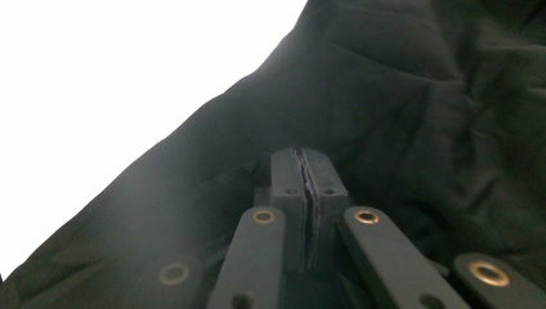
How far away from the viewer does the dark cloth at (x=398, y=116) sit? Estimated at 13.1 cm.
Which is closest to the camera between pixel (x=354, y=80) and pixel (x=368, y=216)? Pixel (x=368, y=216) is closer to the camera.
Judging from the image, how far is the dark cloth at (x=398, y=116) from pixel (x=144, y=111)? Around 13.6 cm, point to point.
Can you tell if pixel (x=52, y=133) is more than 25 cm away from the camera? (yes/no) No.
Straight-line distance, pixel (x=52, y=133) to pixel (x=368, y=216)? Approximately 17.4 cm.
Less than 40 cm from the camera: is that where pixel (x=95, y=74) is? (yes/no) Yes.
